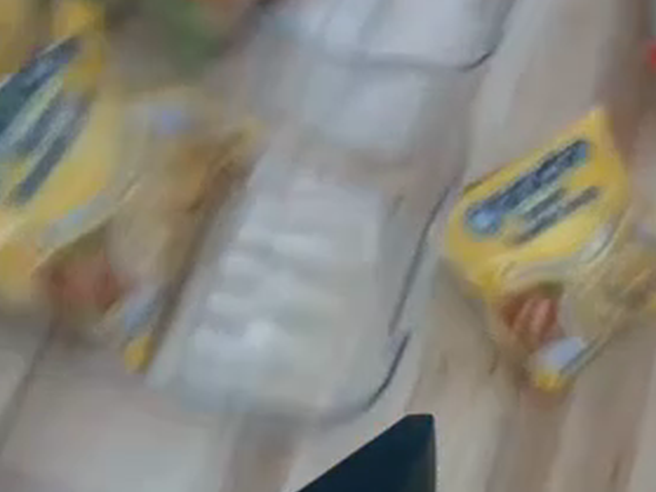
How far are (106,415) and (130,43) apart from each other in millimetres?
210

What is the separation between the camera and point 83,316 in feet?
1.206

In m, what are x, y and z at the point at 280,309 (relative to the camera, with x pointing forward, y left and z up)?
(0.413, 0.023, -0.034)

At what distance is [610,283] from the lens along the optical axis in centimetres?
39.9

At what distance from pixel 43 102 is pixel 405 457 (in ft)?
1.023

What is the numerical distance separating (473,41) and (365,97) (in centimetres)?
9.0

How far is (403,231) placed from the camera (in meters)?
0.440

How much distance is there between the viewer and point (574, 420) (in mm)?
402

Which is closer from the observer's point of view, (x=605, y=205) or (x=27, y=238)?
(x=27, y=238)

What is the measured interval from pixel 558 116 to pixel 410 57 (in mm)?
102

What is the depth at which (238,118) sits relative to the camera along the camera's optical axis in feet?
1.500

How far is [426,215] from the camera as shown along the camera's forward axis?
0.446 m

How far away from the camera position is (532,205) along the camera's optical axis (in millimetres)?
415

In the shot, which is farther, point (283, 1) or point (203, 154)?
point (283, 1)

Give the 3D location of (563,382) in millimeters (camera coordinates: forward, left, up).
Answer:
(386, -124, -72)

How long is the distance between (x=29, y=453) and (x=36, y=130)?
0.144 meters

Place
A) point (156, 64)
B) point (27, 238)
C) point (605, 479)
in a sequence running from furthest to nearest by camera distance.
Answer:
point (156, 64) > point (605, 479) > point (27, 238)

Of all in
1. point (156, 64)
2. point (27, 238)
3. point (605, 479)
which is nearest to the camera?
point (27, 238)

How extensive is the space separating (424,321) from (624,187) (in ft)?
0.464

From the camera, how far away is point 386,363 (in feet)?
1.334

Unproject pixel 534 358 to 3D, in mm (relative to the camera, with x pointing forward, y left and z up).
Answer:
(381, -107, -58)

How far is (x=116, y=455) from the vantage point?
1.232ft
